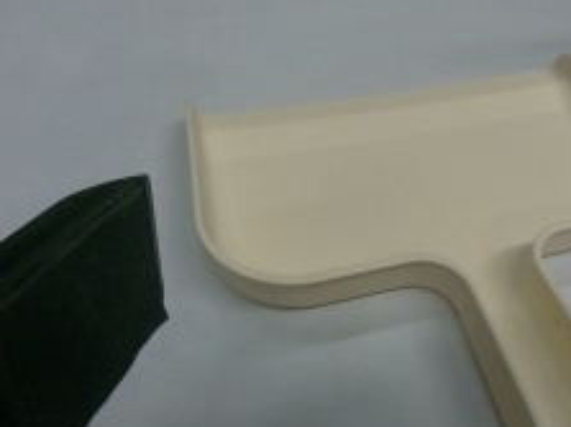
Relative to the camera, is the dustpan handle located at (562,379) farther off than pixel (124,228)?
Yes
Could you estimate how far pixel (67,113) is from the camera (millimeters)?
256 mm
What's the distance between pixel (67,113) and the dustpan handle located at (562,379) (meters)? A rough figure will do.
0.22 m
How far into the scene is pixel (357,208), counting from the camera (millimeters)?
206 mm
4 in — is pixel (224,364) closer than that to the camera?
No
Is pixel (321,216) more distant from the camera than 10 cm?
Yes
